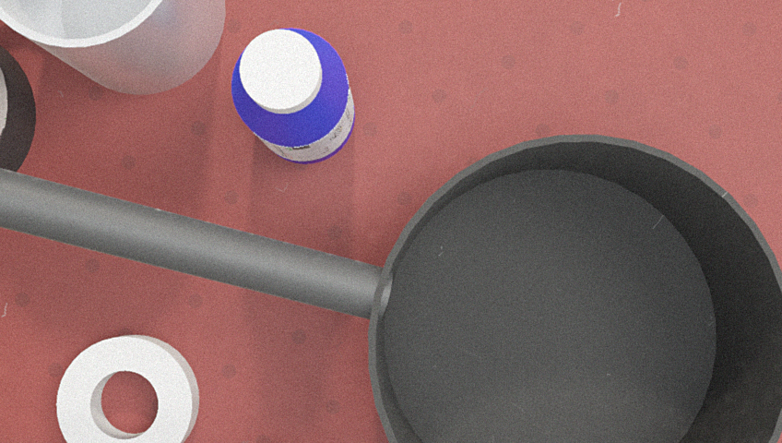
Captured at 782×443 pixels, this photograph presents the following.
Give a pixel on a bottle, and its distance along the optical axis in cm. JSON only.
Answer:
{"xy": [294, 95], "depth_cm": 41.4}

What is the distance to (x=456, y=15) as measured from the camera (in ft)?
1.762

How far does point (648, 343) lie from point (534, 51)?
151 millimetres

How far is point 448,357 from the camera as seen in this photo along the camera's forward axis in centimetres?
52.5

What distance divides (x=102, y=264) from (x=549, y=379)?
0.222 metres

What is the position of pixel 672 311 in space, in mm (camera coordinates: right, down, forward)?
(135, 43, 526)

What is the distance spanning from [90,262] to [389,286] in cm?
17.3

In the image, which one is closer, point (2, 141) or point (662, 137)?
point (2, 141)

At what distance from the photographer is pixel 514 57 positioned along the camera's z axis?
53.6 centimetres

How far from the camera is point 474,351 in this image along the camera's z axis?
1.723 feet

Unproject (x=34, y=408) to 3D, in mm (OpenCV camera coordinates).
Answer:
(-172, 90, 529)

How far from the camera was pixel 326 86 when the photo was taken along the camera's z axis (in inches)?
17.15

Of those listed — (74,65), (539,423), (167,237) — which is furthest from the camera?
(539,423)

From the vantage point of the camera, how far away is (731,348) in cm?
50.2

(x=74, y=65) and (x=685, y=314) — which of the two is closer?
(x=74, y=65)

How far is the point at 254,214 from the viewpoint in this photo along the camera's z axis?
533mm

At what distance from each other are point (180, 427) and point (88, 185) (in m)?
0.126

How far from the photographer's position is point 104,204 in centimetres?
42.1
